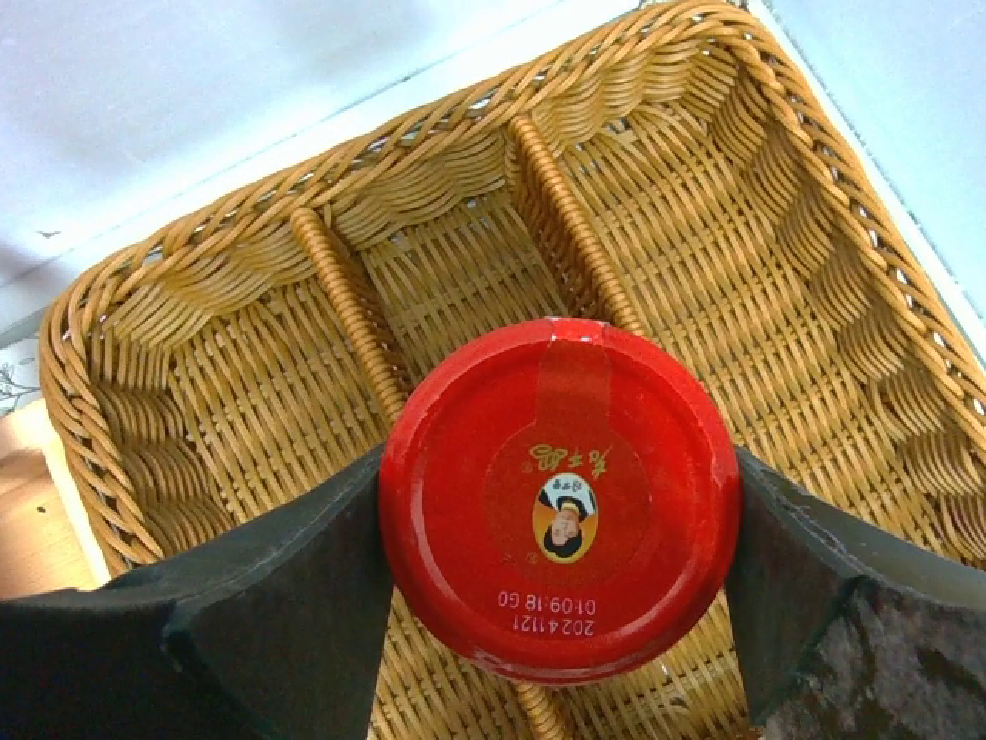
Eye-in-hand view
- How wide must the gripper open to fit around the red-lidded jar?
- About 6.4 centimetres
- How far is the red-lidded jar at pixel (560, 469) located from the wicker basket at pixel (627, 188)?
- About 21.1 centimetres
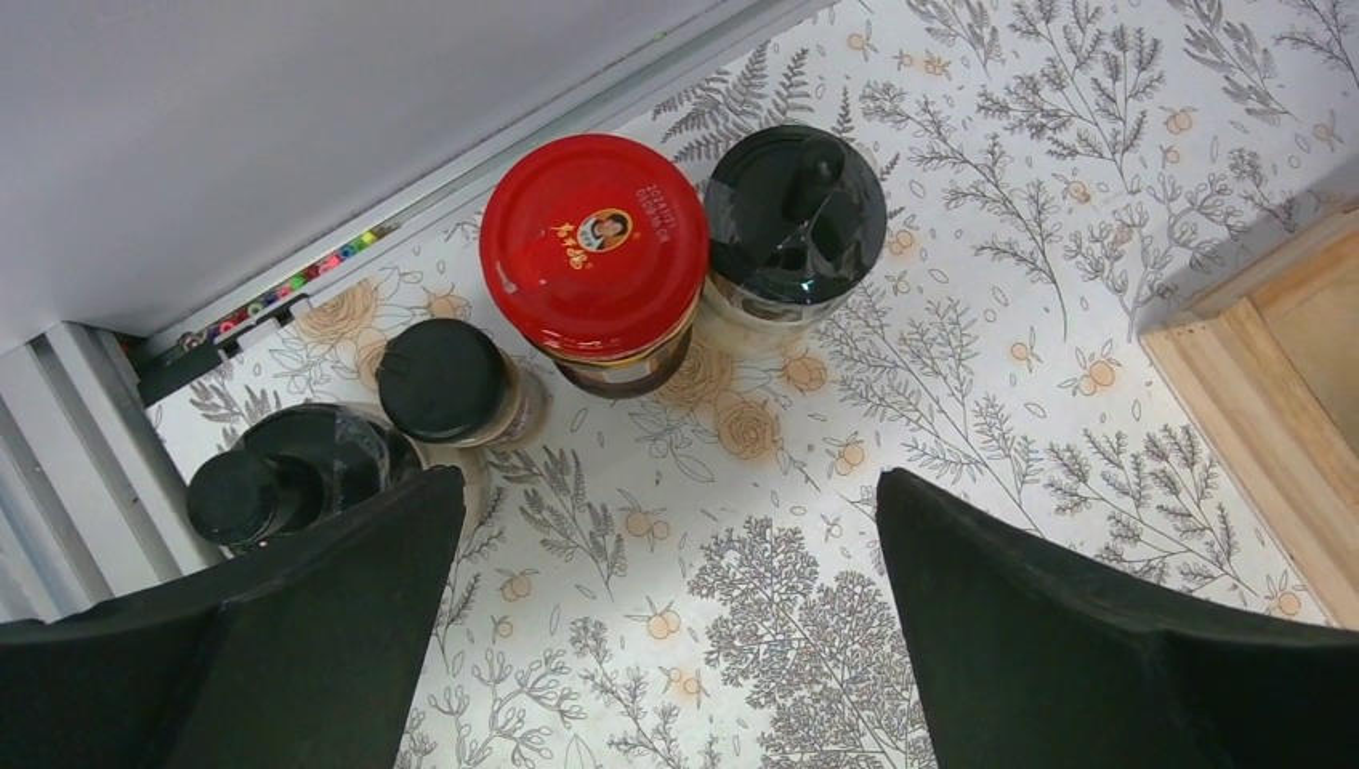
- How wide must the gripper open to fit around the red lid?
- About 6.4 centimetres
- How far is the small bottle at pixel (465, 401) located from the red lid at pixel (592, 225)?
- About 7.0 centimetres
